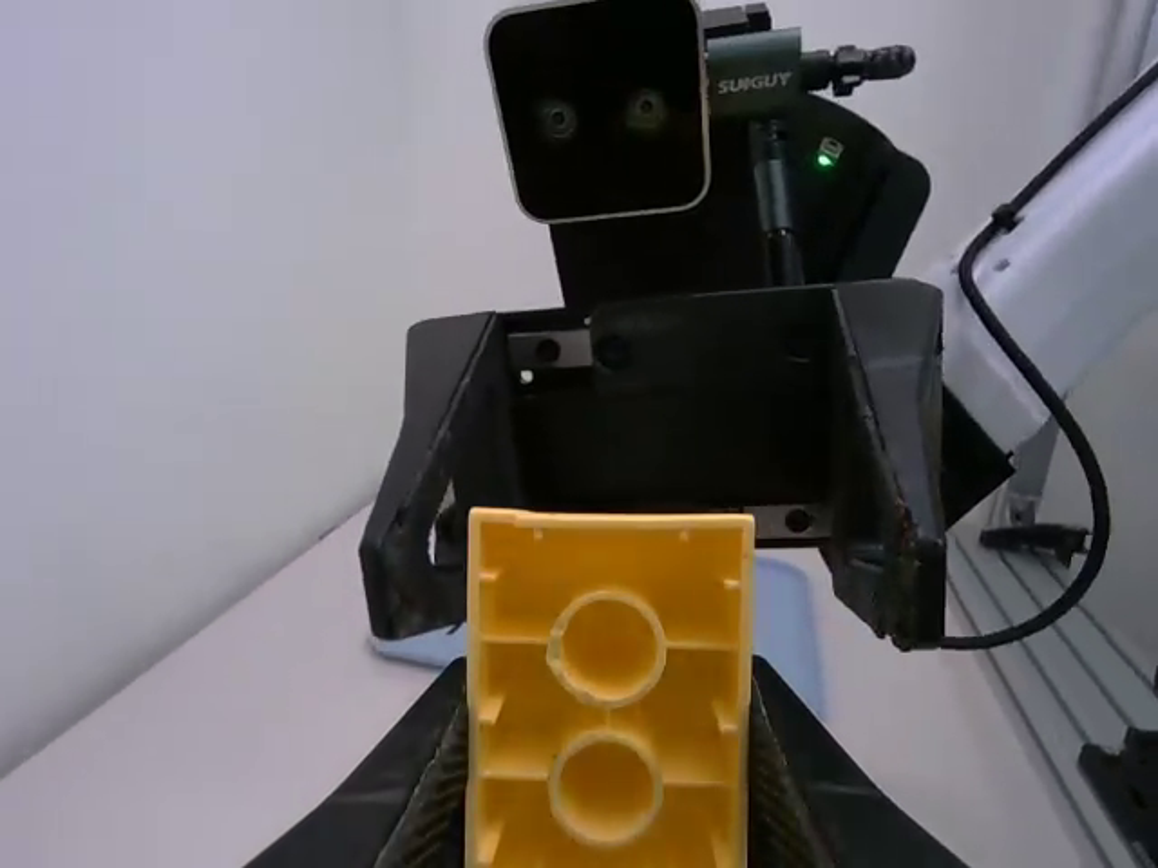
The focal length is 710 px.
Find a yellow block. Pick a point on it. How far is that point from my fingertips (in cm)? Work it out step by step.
Where the fingertips would meet: pixel (598, 697), depth: about 9.5 cm
Yellow block: pixel (610, 575), depth: about 7.9 cm
Forward = object depth - fingertip depth = 7.9 - 9.5 = -1.6 cm
Right of the fingertips: about 0.1 cm
Down from the fingertips: about -1.9 cm
Total distance = sqrt(forward^2 + right^2 + down^2) = sqrt((-1.6)^2 + 0.1^2 + (-1.9)^2) = 2.5 cm
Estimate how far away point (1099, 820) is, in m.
0.456
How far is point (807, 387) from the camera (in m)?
0.150
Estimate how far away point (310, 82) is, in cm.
70.8
